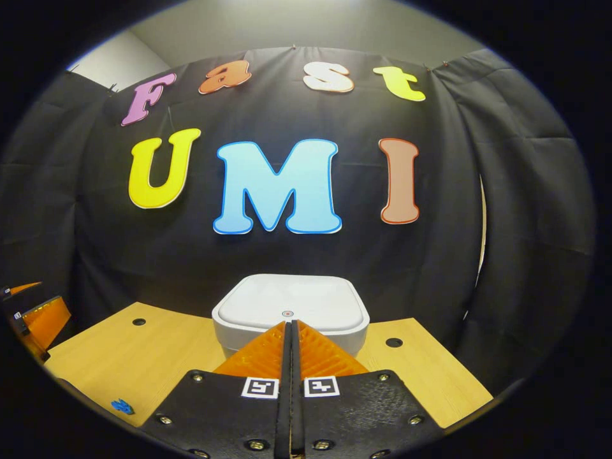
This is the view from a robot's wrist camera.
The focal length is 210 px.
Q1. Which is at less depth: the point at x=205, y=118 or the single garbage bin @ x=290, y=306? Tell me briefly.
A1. Looks like the single garbage bin @ x=290, y=306.

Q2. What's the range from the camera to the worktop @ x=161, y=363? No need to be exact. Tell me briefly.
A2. Roughly 296 mm.

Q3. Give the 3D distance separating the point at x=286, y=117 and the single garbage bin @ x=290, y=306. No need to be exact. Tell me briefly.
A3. Around 584 mm, point to point.

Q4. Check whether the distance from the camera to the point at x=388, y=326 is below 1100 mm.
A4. Yes

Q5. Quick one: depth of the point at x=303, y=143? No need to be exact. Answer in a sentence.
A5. The point at x=303, y=143 sits about 526 mm away.

